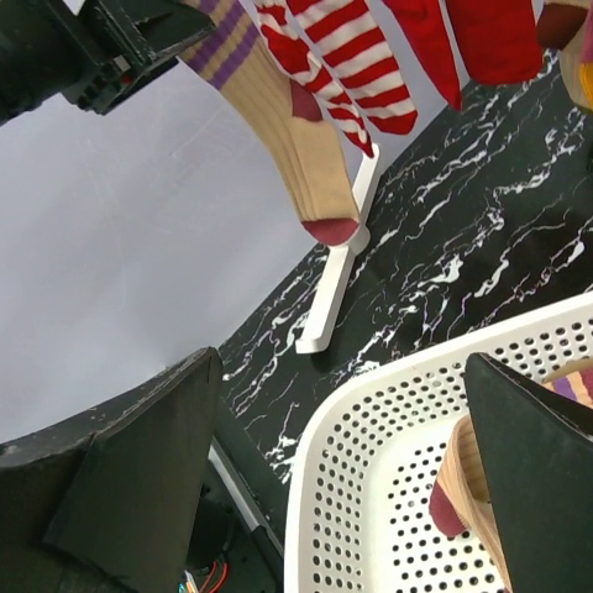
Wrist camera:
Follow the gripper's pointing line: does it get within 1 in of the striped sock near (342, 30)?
No

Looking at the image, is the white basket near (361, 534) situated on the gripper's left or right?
Right

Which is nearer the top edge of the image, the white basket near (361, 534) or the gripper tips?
The gripper tips

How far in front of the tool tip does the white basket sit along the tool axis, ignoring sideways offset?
1.1 in

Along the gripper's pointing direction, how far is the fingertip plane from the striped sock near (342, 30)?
15.3 in

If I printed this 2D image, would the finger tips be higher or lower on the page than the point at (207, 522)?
Higher

